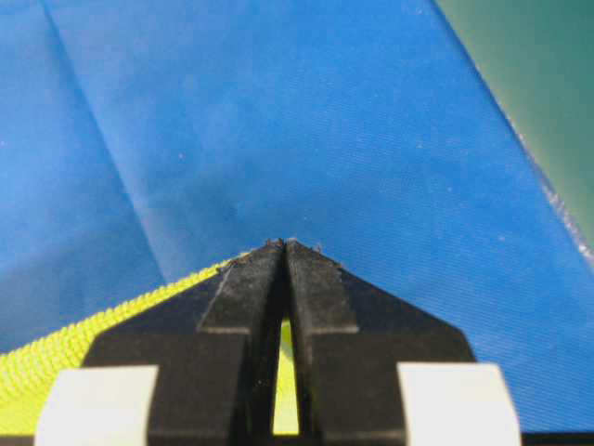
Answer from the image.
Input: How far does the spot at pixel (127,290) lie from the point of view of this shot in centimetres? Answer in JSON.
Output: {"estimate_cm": 26.2}
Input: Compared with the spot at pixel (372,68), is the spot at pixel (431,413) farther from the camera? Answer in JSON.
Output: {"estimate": false}
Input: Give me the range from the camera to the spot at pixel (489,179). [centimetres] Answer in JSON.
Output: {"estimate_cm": 28.4}
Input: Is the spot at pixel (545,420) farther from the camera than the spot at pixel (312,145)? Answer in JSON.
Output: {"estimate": false}
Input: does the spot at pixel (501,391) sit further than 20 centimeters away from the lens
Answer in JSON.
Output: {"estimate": false}
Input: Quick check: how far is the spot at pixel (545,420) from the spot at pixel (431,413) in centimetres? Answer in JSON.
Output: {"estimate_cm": 1.5}
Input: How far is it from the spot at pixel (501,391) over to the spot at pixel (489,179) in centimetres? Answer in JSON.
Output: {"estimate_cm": 21.9}
